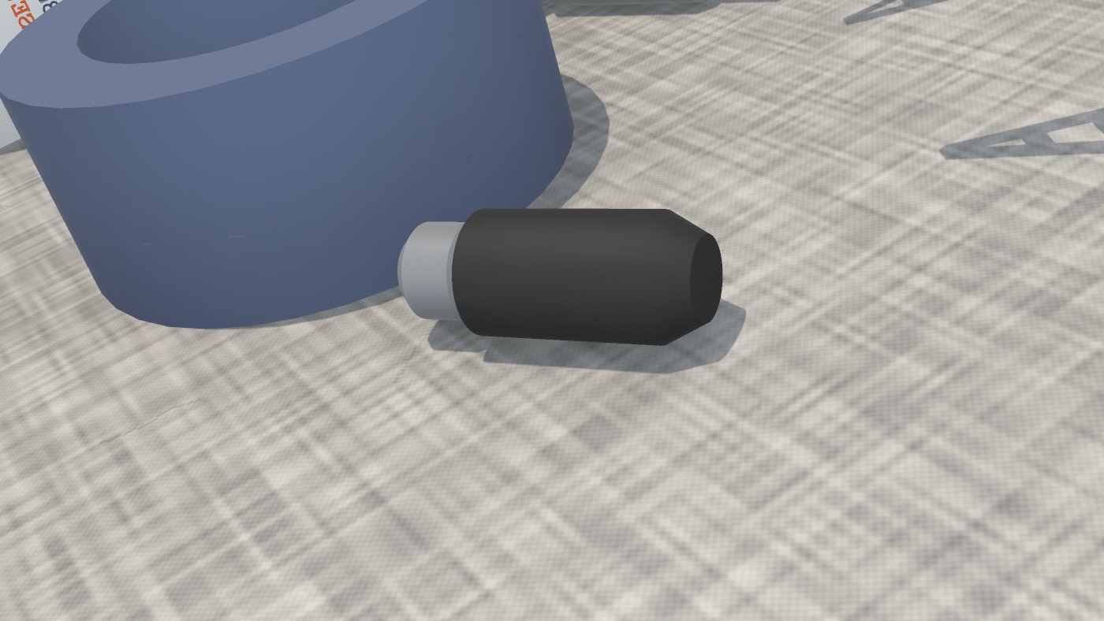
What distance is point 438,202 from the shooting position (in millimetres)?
248

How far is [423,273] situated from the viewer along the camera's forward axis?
0.722ft

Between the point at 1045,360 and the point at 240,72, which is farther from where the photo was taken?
the point at 240,72

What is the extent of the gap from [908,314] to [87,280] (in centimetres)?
17.6

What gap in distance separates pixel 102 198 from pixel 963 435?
15.8 centimetres

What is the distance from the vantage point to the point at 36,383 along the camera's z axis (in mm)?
254

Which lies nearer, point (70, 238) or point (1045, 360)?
point (1045, 360)

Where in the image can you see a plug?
(565, 274)

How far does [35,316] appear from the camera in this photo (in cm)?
27.8

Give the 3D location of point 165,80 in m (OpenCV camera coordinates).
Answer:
(-0.068, -0.040, 0.232)

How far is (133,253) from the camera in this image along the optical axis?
0.25 metres

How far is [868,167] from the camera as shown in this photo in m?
0.24

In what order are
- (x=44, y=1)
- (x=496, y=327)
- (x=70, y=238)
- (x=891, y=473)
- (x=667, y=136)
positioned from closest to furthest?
1. (x=891, y=473)
2. (x=496, y=327)
3. (x=667, y=136)
4. (x=70, y=238)
5. (x=44, y=1)

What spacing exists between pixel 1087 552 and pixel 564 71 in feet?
0.63

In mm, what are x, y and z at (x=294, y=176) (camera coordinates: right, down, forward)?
(-46, -24, 234)

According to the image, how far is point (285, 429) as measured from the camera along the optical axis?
220 mm

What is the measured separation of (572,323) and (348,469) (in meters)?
0.04

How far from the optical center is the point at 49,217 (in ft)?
1.05
